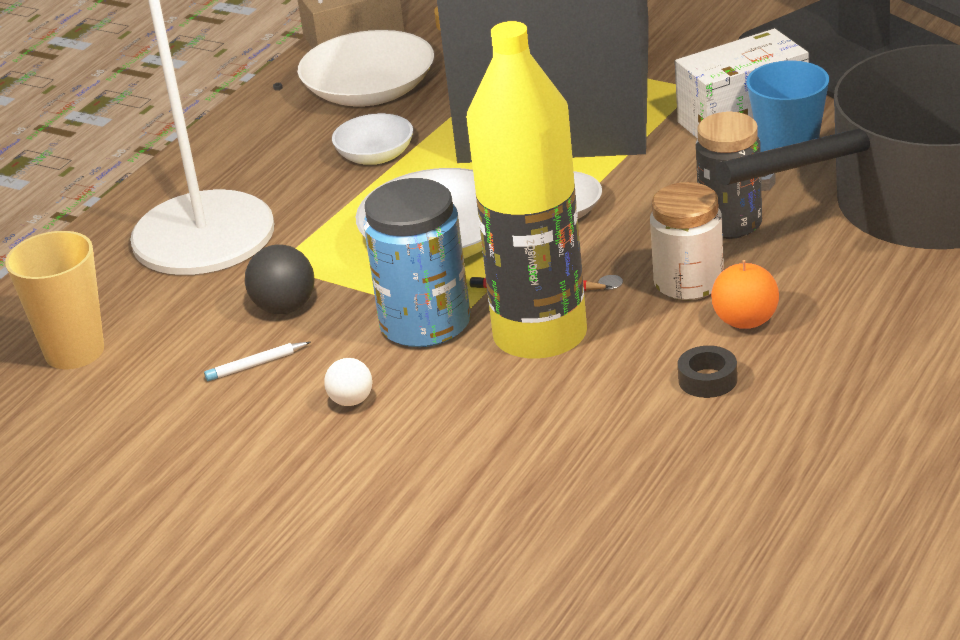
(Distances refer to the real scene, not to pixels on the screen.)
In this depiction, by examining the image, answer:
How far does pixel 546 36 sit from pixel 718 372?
0.460m

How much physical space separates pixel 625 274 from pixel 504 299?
0.565 feet

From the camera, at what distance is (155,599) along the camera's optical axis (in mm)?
1633

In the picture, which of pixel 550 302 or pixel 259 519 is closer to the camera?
pixel 259 519

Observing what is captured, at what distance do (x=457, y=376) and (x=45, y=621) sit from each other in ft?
1.428

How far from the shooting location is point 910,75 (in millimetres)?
2038

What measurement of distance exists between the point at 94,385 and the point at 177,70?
2.607 m

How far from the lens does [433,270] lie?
6.008 ft

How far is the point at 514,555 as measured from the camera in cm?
163.3

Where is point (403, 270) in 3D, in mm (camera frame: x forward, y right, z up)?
(1828, -69, 45)

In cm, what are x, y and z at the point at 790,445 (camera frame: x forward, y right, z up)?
(171.2, 26.2, -10.6)

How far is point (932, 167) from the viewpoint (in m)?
1.878

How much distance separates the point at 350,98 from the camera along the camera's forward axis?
223.1 cm

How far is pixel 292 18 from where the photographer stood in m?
4.558

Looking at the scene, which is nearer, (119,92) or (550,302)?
(550,302)

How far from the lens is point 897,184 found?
190.4 cm

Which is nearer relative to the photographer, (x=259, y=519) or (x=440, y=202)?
(x=259, y=519)
